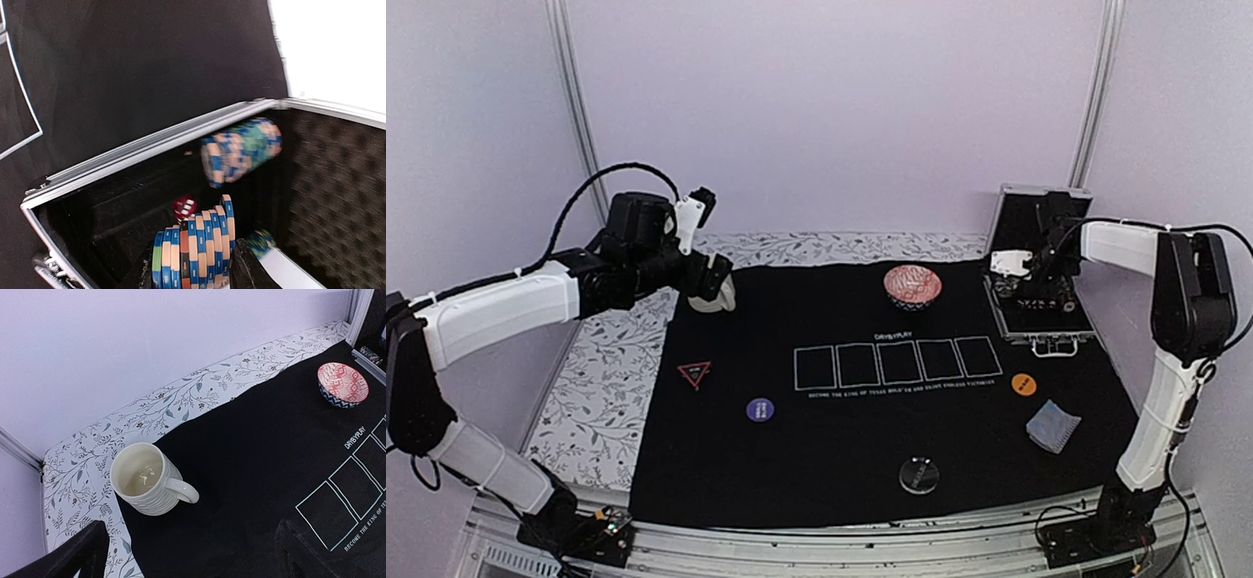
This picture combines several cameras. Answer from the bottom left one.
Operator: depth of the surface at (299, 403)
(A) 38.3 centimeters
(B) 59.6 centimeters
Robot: A
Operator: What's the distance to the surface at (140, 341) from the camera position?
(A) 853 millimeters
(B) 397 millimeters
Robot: B
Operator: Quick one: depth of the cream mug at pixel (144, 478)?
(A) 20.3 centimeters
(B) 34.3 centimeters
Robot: B
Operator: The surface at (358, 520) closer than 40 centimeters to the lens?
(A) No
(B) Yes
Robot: B
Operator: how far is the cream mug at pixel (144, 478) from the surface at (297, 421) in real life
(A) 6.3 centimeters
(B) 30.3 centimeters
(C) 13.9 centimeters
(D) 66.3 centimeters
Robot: B
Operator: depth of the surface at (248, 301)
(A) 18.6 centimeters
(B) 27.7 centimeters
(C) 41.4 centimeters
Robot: C
